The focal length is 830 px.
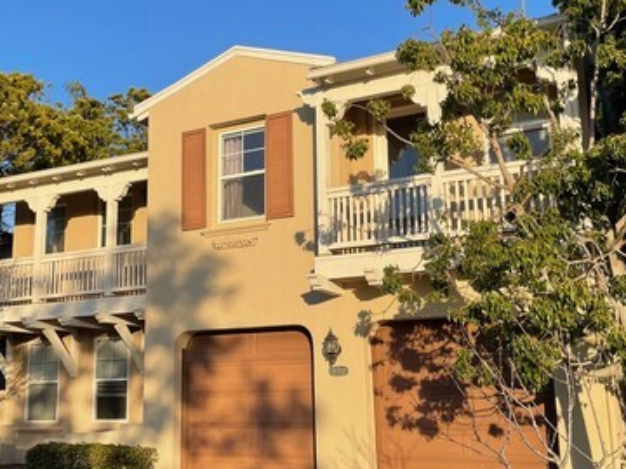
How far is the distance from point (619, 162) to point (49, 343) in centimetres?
1353

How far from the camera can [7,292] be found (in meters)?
17.5

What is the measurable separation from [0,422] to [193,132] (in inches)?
348

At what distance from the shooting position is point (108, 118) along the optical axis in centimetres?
2844

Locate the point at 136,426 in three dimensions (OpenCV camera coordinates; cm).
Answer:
(-337, 366, 1566)

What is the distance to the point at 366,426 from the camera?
1304 cm

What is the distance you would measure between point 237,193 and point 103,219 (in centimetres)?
499

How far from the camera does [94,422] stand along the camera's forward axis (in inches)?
694

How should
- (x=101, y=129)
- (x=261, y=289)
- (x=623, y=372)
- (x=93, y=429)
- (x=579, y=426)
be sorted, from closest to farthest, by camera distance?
(x=623, y=372) < (x=579, y=426) < (x=261, y=289) < (x=93, y=429) < (x=101, y=129)

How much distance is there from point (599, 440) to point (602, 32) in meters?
5.26

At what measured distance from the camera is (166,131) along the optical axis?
622 inches

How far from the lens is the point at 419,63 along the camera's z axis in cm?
963

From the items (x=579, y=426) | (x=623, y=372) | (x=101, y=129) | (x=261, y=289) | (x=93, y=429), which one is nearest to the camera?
(x=623, y=372)

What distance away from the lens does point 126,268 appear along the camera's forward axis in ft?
53.4

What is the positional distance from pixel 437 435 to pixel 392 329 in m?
1.74

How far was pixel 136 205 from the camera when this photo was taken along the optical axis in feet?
59.4

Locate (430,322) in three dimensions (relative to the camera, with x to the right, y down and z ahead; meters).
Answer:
(1.80, 1.35, 13.03)

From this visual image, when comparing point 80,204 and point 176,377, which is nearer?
point 176,377

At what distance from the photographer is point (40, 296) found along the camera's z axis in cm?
1713

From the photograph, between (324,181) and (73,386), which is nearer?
(324,181)

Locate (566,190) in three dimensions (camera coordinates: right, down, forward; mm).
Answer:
(2620, -464, 8882)

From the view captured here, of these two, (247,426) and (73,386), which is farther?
(73,386)

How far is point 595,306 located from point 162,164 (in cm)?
972
